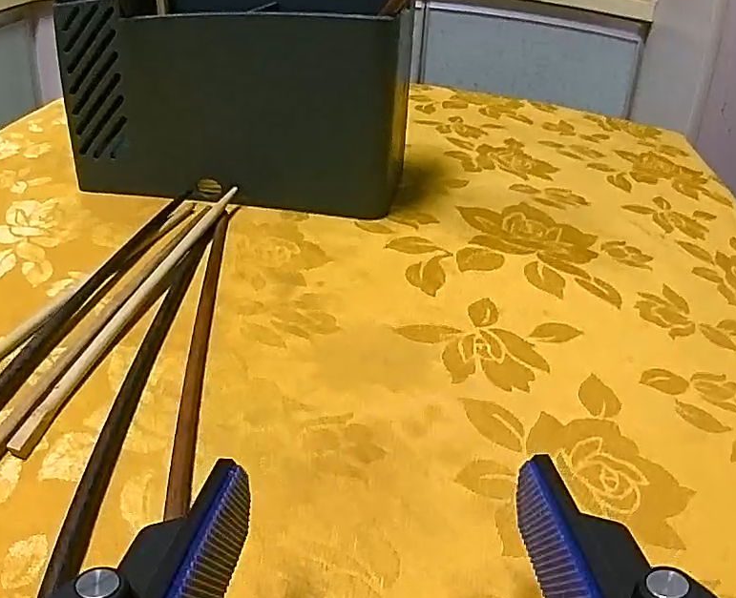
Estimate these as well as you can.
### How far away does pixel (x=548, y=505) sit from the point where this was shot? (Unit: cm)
Depth: 9.7 cm.

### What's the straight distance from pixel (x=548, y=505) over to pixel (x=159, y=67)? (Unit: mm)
About 299 mm.

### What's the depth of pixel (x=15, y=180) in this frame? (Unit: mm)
Close to 375 mm.

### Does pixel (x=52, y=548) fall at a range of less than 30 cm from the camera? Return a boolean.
true

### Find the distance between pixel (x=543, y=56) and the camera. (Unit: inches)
36.6 in from the camera.

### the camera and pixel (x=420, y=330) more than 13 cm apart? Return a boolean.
true

